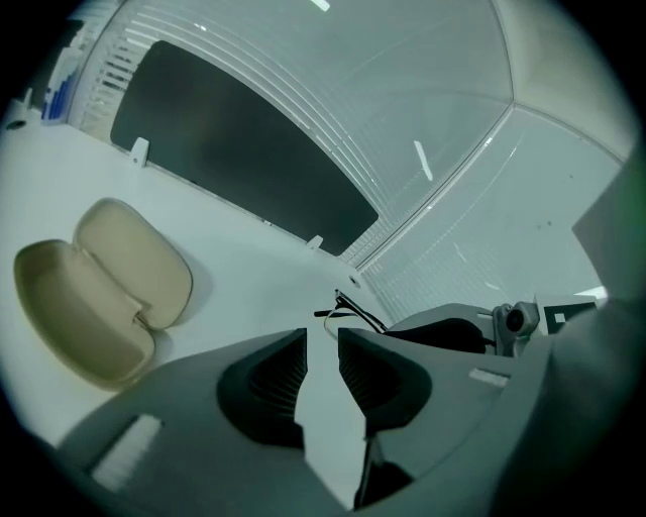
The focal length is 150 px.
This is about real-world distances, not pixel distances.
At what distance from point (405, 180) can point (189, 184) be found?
28.14 inches

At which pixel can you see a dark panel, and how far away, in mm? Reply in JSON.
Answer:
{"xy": [242, 151], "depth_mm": 273}

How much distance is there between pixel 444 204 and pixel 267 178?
31.52 inches

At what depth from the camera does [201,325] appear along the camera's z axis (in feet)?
0.447

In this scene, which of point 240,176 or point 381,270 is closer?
point 240,176

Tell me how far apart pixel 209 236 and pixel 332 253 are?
1.456 ft

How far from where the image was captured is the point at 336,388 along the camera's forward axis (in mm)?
192

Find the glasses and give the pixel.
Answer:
(347,309)

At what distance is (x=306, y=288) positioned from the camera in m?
0.340

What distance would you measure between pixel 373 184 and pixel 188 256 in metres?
0.567

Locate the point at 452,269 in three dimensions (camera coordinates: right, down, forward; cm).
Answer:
(55.9, 6.2, 53.6)

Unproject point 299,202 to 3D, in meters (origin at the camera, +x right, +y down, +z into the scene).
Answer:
(-0.064, -0.146, 0.408)

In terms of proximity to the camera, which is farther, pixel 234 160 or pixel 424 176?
pixel 424 176

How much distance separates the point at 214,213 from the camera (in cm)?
28.4

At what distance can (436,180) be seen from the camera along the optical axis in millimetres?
593

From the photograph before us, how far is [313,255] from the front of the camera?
502 mm

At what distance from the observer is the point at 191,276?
16.6 centimetres

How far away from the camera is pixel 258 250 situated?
1.025 ft
